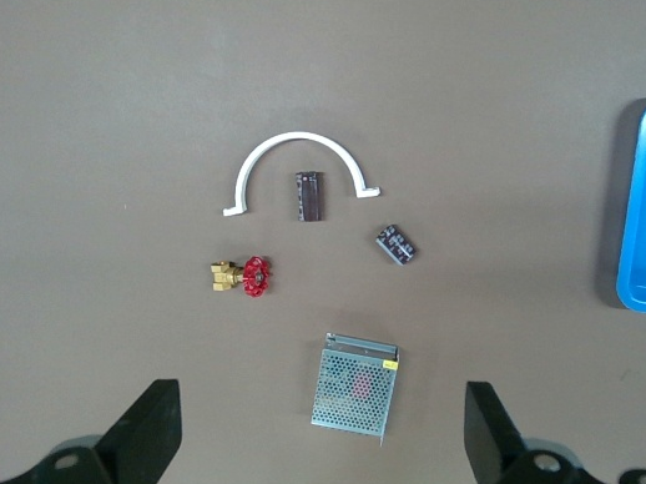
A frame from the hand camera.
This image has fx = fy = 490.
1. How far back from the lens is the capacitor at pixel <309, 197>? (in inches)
23.8 in
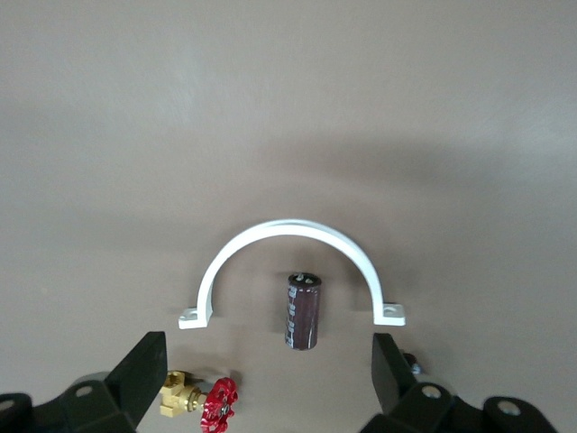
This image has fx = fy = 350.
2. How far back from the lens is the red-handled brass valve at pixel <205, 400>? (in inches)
12.2 in
